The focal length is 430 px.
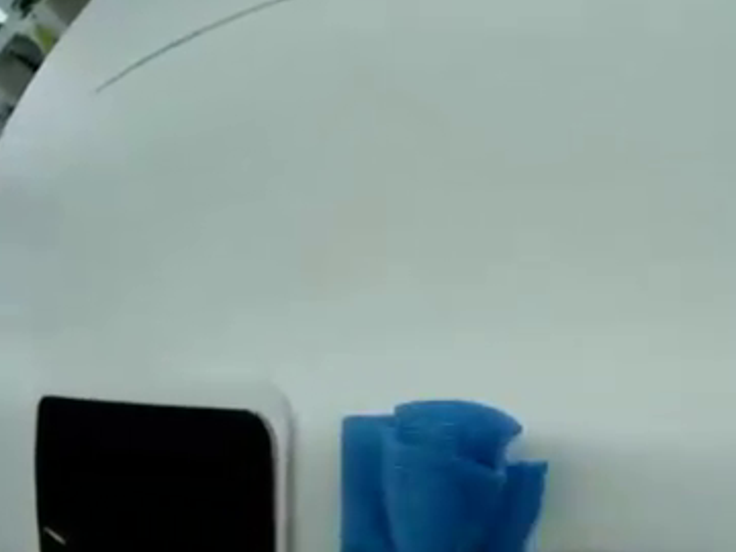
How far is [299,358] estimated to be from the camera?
18.7 cm

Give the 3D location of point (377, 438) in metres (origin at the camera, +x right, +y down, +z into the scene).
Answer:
(0.002, 0.043, 0.109)

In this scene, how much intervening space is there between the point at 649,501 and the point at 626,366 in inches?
2.12

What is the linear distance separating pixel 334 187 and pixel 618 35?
0.640 feet

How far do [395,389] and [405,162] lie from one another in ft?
0.357

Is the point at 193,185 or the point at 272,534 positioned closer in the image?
the point at 272,534

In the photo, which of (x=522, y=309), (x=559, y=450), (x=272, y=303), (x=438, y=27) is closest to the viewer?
(x=559, y=450)

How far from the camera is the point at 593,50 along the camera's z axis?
20.2cm

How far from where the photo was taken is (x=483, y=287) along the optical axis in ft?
0.562

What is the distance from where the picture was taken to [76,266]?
28.2 cm

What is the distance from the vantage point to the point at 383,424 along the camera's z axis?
11.0 centimetres

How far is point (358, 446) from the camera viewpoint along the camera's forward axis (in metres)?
0.113

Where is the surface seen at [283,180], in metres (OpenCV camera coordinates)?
(-0.046, -0.053, 0.228)

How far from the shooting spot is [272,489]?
164 millimetres

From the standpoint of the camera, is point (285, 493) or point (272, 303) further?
point (272, 303)

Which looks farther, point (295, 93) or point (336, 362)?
point (295, 93)

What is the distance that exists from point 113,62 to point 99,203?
266 millimetres

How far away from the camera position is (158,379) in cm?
21.2

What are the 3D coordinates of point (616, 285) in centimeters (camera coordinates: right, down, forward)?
(9.9, 0.0, 15.4)

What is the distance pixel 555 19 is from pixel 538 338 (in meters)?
0.206

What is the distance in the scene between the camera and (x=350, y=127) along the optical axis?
22.7 centimetres

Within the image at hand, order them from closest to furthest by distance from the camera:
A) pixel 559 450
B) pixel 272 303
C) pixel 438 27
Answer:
pixel 559 450 → pixel 272 303 → pixel 438 27

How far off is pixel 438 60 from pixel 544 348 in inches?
6.88
